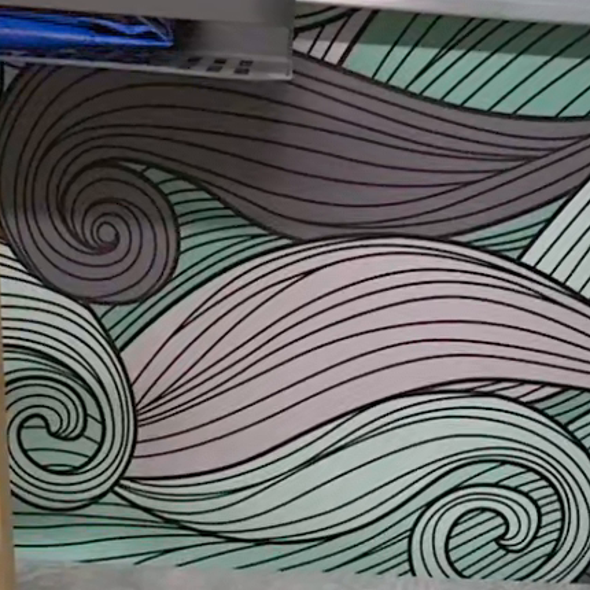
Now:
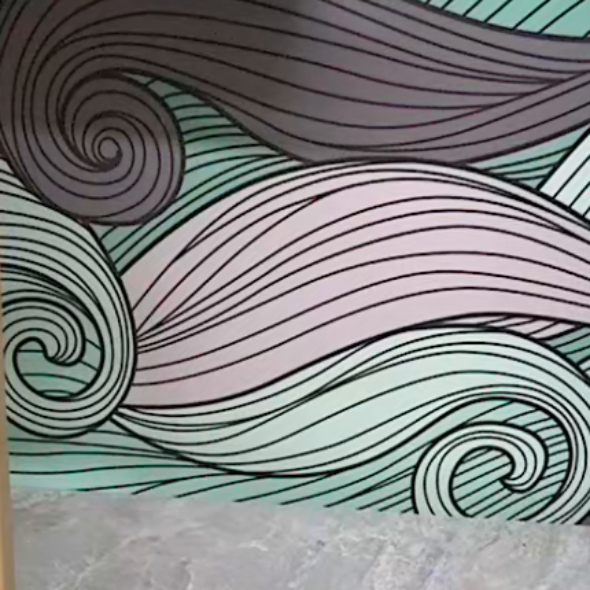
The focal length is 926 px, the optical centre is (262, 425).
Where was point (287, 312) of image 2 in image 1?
[281, 383]
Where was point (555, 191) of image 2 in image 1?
[535, 260]
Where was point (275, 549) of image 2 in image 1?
out of view
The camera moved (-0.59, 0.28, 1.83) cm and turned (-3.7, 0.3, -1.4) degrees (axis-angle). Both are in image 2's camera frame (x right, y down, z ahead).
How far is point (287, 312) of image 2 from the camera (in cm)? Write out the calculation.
In image 1: (281, 383)
Lens distortion: small, but non-square pixels can throw off triangulation
Depth by eye ≈ 63.3 cm
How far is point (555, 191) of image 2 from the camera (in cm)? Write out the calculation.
In image 1: (535, 260)
Lens distortion: small, but non-square pixels can throw off triangulation
Depth by eye ≈ 59.7 cm
